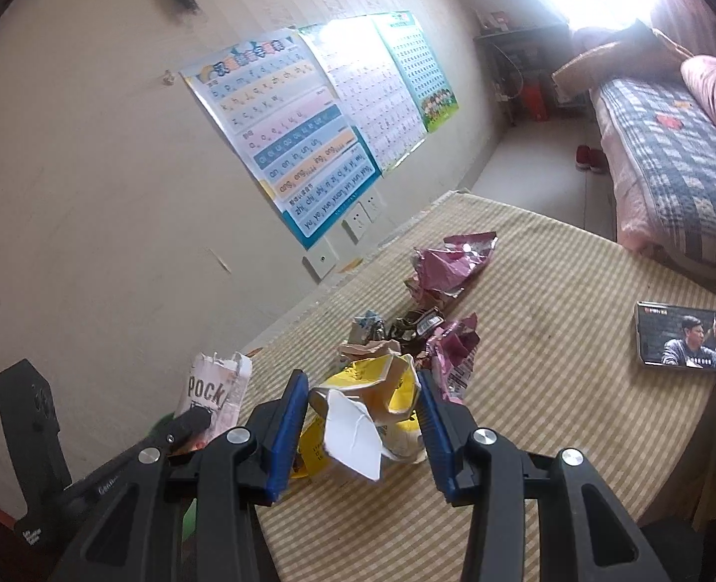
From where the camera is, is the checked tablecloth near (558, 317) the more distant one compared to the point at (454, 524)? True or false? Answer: True.
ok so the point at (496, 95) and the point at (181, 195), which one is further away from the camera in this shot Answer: The point at (496, 95).
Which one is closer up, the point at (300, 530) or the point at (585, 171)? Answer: The point at (300, 530).
